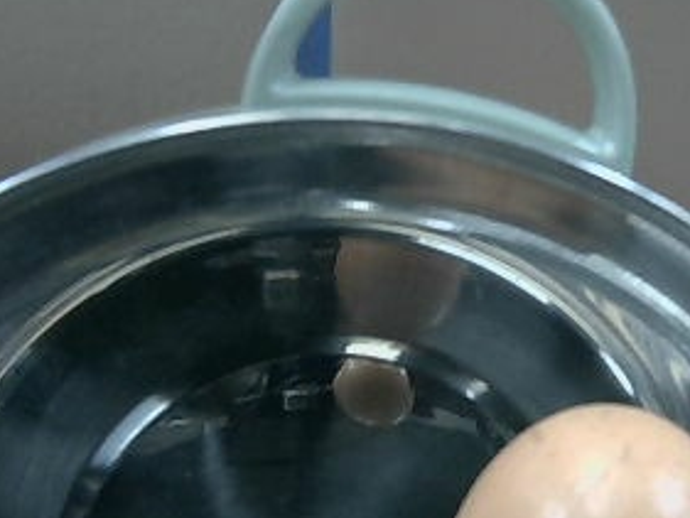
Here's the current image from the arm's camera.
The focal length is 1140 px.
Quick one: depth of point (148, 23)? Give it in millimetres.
323 mm
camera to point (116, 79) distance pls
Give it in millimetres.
323 mm
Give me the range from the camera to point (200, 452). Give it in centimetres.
31.9 cm
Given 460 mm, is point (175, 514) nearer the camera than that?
yes
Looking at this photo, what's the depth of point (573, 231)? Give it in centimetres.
20.0 cm
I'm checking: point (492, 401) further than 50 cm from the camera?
no
